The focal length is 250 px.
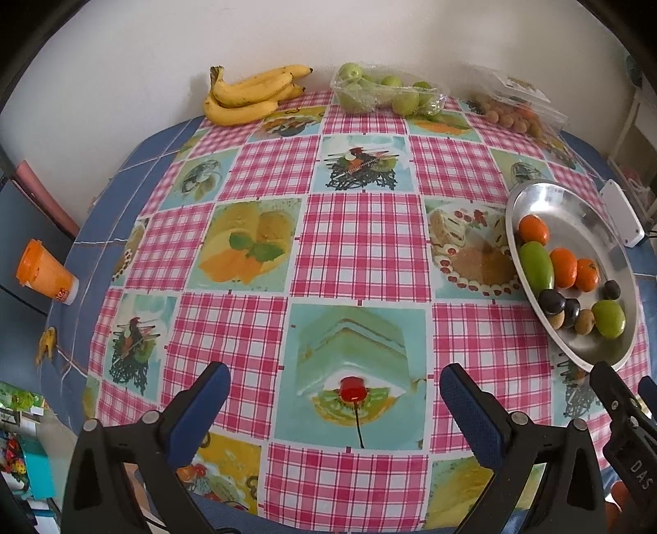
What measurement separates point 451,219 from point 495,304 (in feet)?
0.313

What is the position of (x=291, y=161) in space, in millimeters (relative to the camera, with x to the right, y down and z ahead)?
(-53, -164, 292)

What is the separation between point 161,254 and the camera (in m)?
0.261

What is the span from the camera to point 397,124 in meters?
0.303

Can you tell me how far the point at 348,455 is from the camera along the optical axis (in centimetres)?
15.4

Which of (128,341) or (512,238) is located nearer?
(512,238)

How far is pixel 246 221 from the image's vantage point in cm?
25.9

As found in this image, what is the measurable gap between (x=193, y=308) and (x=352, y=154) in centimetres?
25.8

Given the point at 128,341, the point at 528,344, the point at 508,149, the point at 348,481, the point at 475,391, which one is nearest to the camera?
the point at 475,391

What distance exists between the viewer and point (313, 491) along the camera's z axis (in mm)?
143

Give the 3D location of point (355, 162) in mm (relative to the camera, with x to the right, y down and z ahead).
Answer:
(28, -153, 278)

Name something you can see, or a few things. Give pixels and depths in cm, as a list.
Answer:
- checked counter (361,247): 22.8 cm

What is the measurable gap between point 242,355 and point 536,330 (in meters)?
0.262

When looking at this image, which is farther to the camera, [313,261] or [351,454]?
[313,261]

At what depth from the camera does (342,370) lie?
18.3 cm

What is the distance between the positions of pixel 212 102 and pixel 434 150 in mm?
412

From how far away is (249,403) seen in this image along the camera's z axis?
7.04 inches

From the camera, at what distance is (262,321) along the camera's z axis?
20.8 centimetres
